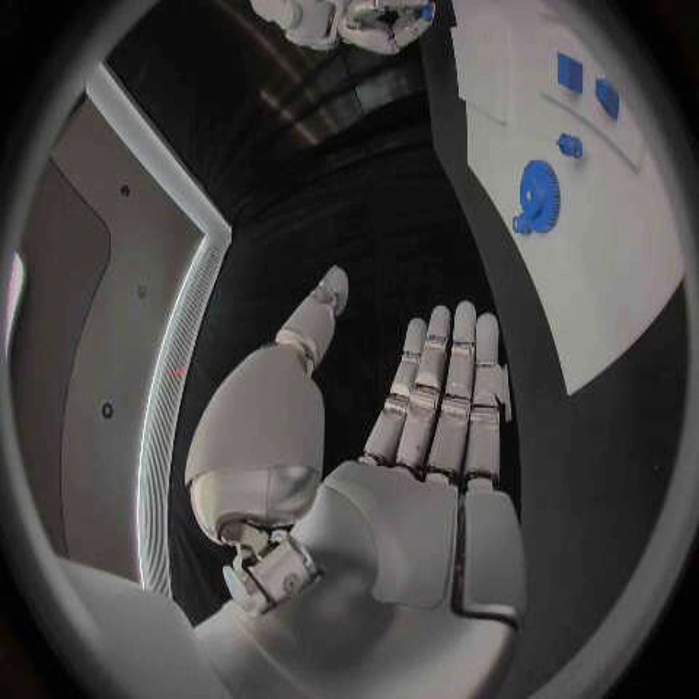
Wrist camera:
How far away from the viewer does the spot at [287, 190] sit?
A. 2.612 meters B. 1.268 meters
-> B
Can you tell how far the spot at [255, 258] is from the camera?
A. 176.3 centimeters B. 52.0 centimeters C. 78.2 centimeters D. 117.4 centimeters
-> D
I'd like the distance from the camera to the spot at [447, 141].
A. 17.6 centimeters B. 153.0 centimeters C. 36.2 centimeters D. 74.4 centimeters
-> C
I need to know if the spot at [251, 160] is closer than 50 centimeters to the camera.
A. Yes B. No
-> B
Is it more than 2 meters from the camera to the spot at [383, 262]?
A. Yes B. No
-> B
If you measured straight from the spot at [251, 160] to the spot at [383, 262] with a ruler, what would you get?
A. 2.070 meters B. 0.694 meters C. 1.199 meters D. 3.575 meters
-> C
